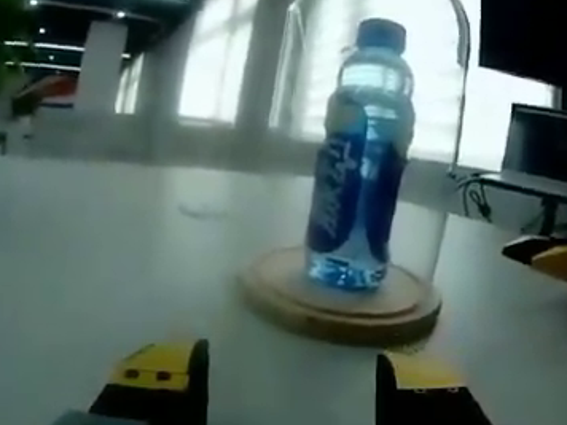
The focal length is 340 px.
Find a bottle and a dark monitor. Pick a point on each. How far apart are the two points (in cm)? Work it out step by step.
Bottle: pixel (370, 112), depth ≈ 22.8 cm
Dark monitor: pixel (558, 32), depth ≈ 71.4 cm
Offset across the image ≈ 87.1 cm
Depth offset = 71.4 − 22.8 = 48.6 cm
Distance = √(offset across the image² + depth offset²) = √(87.1² + 48.6²) = 99.7 cm
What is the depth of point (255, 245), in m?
0.384
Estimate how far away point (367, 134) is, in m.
0.231
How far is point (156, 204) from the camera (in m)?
0.507
